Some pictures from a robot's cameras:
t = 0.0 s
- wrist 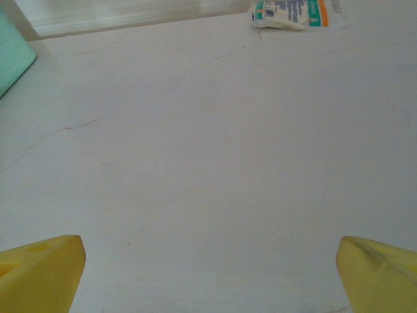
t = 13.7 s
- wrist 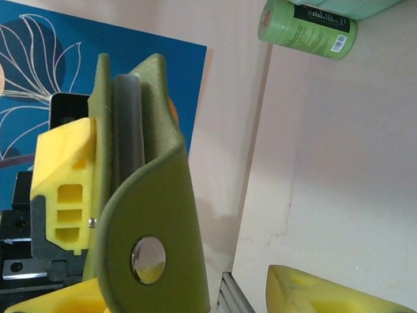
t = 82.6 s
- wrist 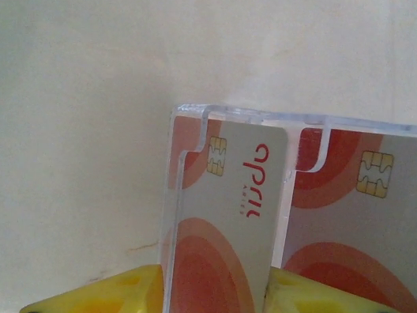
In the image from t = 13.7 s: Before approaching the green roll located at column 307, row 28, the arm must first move 11 centimetres right and 6 centimetres up.
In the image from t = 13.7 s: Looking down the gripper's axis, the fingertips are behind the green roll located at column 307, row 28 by 32 centimetres.
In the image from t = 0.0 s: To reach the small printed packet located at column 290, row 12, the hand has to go right.
